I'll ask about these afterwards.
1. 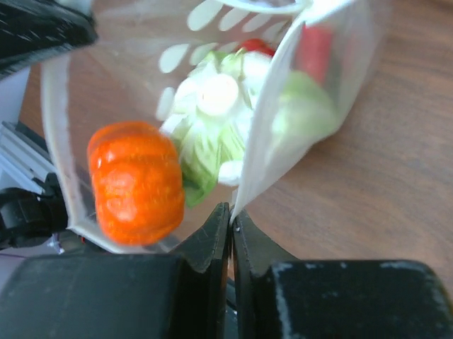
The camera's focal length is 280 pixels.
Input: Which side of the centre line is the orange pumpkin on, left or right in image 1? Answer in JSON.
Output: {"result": "left"}
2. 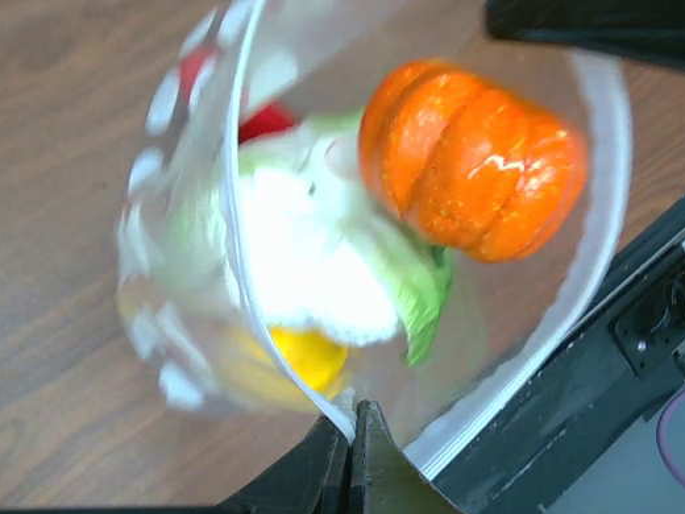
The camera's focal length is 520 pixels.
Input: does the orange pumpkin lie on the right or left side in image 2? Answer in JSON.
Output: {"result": "right"}
